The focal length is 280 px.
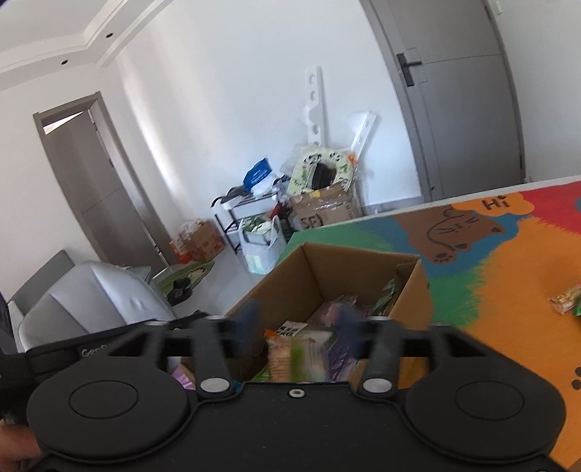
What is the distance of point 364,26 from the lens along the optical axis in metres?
1.348

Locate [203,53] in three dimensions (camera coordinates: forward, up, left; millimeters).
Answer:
(1725, 1402, 675)

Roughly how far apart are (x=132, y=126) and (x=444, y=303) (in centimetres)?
285.0

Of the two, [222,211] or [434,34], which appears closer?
[434,34]

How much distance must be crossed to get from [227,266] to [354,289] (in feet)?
6.795

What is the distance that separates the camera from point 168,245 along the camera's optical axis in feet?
8.917

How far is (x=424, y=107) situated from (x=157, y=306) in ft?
5.962

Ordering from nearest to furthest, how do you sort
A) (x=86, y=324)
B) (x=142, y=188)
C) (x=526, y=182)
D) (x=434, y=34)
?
(x=86, y=324)
(x=434, y=34)
(x=526, y=182)
(x=142, y=188)

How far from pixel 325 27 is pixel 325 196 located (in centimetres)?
115.3

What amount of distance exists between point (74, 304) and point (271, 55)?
72.30 inches

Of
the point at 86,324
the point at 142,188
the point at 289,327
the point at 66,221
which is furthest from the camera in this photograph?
the point at 142,188

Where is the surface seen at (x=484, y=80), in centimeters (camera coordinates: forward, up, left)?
(126.0, 102.0, -125.5)

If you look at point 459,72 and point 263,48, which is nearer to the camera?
point 459,72

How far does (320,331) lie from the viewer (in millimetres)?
282

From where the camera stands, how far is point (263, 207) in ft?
7.018

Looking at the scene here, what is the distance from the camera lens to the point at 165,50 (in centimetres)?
176.7

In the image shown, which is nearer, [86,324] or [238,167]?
[86,324]

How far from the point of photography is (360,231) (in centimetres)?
52.3

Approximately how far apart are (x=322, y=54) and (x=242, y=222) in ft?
4.367

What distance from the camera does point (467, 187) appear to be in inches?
66.36

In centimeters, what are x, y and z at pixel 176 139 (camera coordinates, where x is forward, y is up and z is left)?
(220.8, 85.9, 101.0)

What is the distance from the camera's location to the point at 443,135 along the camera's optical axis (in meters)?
1.567

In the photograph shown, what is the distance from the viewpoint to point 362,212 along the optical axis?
1968 mm
